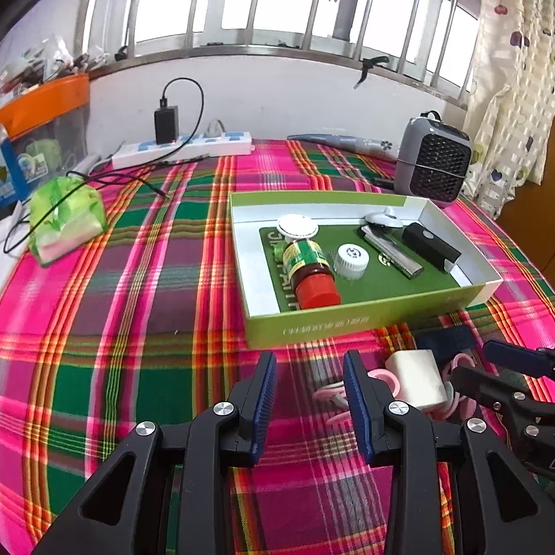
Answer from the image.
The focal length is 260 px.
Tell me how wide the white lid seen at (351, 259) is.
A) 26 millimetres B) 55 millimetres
A
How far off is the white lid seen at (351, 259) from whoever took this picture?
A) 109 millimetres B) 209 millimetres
B
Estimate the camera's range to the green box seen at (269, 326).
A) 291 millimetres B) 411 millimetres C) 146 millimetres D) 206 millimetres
C
